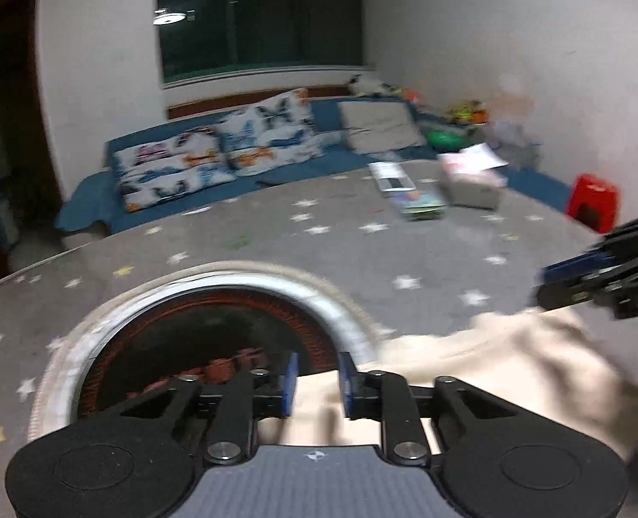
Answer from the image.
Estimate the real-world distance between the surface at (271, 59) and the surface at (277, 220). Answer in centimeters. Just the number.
246.8

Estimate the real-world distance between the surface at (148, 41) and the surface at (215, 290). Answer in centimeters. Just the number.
185.3

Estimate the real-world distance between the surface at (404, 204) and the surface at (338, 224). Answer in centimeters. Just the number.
9.7

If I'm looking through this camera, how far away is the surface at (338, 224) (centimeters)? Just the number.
36.7

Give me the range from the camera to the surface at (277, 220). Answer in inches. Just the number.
15.1

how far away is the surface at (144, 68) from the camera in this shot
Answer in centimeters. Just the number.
136.1

